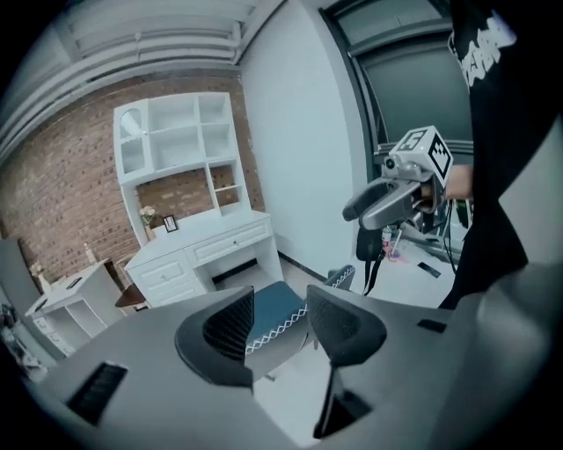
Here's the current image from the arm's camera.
Can you tell me whether the point at (x=163, y=222) or the point at (x=357, y=143) is closer to the camera?
A) the point at (x=163, y=222)
B) the point at (x=357, y=143)
Answer:
B) the point at (x=357, y=143)
Between the shelf hutch located at (x=201, y=250) and the point at (x=320, y=240), how far is it?
A) 88.4 centimetres
B) 56.8 centimetres
Answer:
A) 88.4 centimetres
Depth of the shelf hutch located at (x=201, y=250) from the viewer?
A) 74.1 centimetres
B) 34.7 centimetres
Answer:
A) 74.1 centimetres
Could you figure out which of the point at (x=197, y=272) and the point at (x=179, y=116) is farther away?
A) the point at (x=179, y=116)
B) the point at (x=197, y=272)
Answer:
A) the point at (x=179, y=116)
How much distance separates the camera from the point at (x=320, y=240)?
A) 72.0 centimetres
B) 159.9 centimetres
C) 107.3 centimetres
Answer:
C) 107.3 centimetres
Measure how far the point at (x=163, y=222) and the point at (x=357, y=143) are from each other.
A) 166.4 centimetres
B) 114.0 centimetres
Answer:
A) 166.4 centimetres
what is distance of the point at (x=226, y=285) to the camera
A) 140.5 centimetres
B) 293.6 centimetres
C) 67.3 centimetres
D) 32.2 centimetres
Answer:
A) 140.5 centimetres
